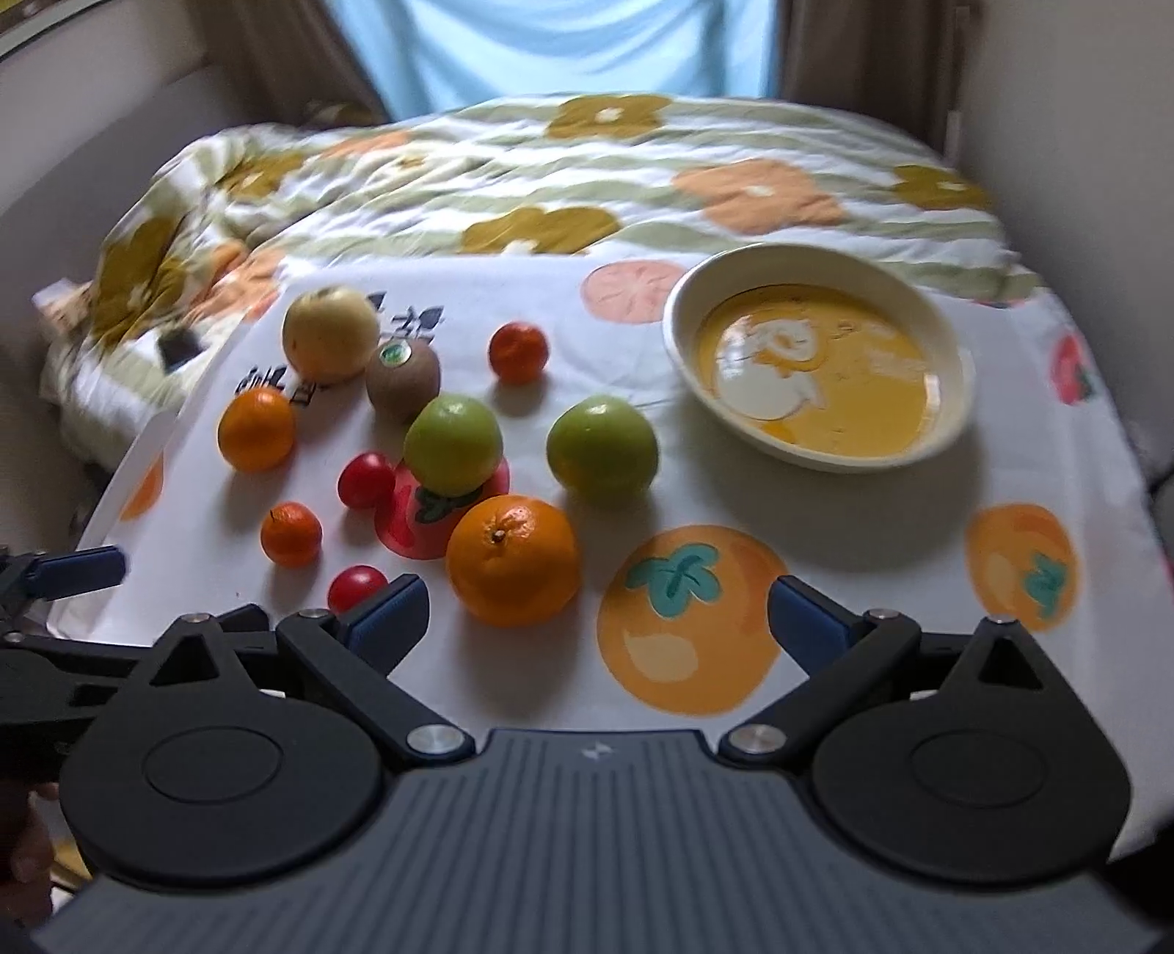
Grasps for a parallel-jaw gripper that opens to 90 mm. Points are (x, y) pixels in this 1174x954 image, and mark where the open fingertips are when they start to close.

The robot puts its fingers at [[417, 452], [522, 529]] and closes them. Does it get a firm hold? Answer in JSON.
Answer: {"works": false, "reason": "blocked"}

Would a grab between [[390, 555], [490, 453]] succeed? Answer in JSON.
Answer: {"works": false, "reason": "finger_hits_object"}

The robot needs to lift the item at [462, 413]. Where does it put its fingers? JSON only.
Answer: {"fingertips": [[398, 491], [521, 432]]}

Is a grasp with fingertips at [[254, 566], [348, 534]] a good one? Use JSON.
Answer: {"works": true}

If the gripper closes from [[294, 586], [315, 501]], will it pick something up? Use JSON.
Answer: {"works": true}

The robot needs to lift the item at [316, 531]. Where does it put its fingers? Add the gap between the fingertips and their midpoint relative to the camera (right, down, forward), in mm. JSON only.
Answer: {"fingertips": [[268, 580], [330, 507]], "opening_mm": 58, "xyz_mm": [-169, 52, 279]}

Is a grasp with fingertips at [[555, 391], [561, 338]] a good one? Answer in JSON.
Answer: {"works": false, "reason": "slips"}

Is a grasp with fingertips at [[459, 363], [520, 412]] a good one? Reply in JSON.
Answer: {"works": false, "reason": "slips"}

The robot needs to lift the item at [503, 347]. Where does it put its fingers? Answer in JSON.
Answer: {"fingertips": [[469, 357], [580, 365]]}

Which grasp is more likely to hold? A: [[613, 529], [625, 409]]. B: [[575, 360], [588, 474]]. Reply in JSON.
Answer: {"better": "A", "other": "finger_hits_object"}

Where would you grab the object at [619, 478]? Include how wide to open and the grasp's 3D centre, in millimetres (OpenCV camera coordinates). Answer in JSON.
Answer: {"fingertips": [[531, 473], [676, 455]], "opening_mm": 75, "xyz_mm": [5, 5, 282]}

